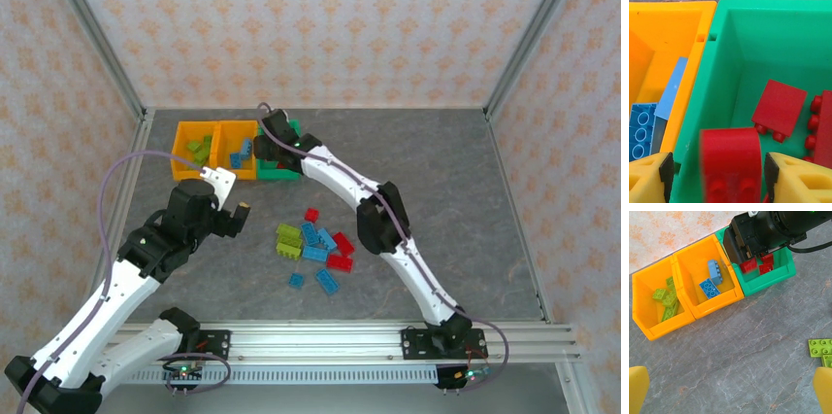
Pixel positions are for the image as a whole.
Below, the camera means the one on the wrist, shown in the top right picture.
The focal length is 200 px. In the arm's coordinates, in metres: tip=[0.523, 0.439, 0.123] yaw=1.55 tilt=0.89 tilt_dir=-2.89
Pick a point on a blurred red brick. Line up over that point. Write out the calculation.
Blurred red brick: at (731, 162)
Going straight down, the gripper lands at: (719, 161)
Error right in the picture ≈ 0.008 m
Error up in the picture ≈ -0.001 m
Picture right, in the arm's axes = (cos(yaw), sin(yaw)) = (cos(1.55), sin(1.55)) = (0.021, 1.000)
Picture up, in the arm's axes = (-sin(yaw), cos(yaw)) = (-1.000, 0.021)
Move = error right × picture right + error up × picture up = 0.008 × (0.021, 1.000) + (-0.001) × (-1.000, 0.021) = (0.001, 0.008) m
New position = tip + move = (0.523, 0.439) + (0.001, 0.008) = (0.524, 0.447) m
Length of the move = √(0.001² + 0.008²) = 0.008 m
Lined up already (within 0.02 m)? 0.008 < 0.02, so yes
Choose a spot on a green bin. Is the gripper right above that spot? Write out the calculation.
Green bin: at (781, 35)
Going straight down, the gripper lands at: (719, 161)
Error right in the picture ≈ 0.039 m
Error up in the picture ≈ 0.095 m
Picture right, in the arm's axes = (cos(yaw), sin(yaw)) = (cos(1.55), sin(1.55)) = (0.021, 1.000)
Picture up, in the arm's axes = (-sin(yaw), cos(yaw)) = (-1.000, 0.021)
Move = error right × picture right + error up × picture up = 0.039 × (0.021, 1.000) + 0.095 × (-1.000, 0.021) = (-0.094, 0.041) m
New position = tip + move = (0.523, 0.439) + (-0.094, 0.041) = (0.429, 0.480) m
Length of the move = √((-0.094)² + 0.041²) = 0.103 m
Lined up (within 0.02 m)? 0.103 ≥ 0.02, so no
